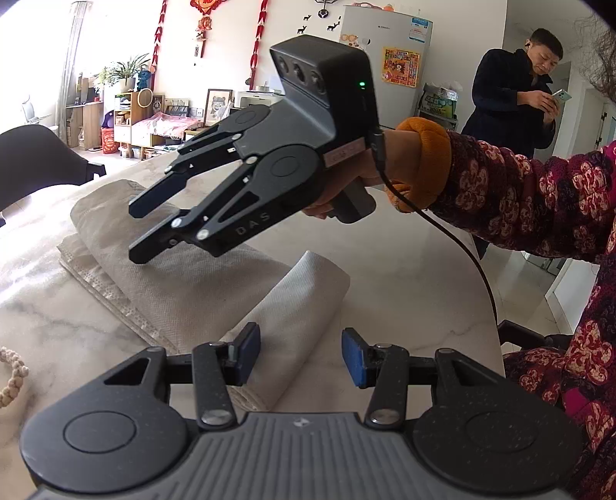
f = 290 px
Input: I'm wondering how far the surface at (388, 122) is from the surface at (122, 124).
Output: The vector from the surface at (122, 124) to the surface at (388, 122) has a length of 9.8 ft.
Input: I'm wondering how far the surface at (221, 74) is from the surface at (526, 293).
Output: The vector from the surface at (526, 293) to the surface at (221, 74) has a length of 11.0 ft.
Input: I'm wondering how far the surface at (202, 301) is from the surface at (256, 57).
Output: The vector from the surface at (256, 57) to the surface at (202, 301) has a length of 8.7 ft.
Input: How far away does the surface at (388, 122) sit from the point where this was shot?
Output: In camera coordinates, the surface at (388, 122) has a depth of 5.0 ft.
